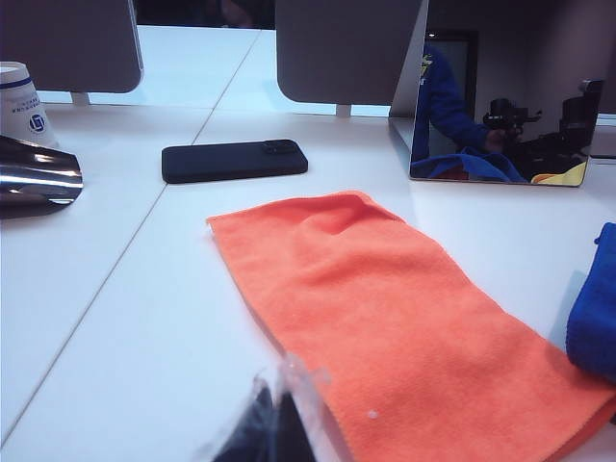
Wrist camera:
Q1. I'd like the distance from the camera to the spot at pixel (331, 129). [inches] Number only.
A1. 24.7

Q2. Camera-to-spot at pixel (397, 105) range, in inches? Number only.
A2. 25.4

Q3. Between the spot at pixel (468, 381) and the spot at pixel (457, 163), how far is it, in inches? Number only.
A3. 11.8

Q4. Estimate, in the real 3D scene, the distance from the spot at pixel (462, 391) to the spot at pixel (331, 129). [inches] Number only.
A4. 17.8

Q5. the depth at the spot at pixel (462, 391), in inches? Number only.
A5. 9.6

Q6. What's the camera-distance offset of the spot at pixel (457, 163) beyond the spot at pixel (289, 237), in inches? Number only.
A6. 4.5

